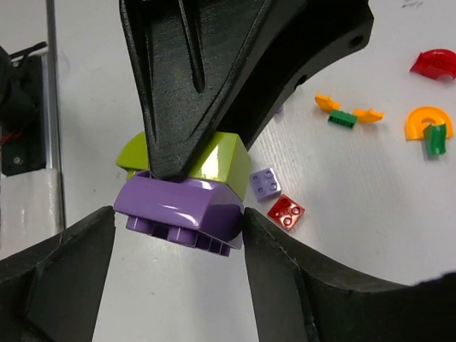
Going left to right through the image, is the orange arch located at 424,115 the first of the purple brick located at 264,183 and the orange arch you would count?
No.
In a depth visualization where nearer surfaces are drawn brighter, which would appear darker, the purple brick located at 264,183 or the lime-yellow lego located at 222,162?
The purple brick.
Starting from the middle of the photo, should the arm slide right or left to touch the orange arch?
Right.
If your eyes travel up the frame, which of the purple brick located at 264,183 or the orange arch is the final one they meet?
The orange arch.
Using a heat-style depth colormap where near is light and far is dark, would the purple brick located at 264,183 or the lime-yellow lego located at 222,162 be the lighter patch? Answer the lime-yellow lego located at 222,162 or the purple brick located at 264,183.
The lime-yellow lego.
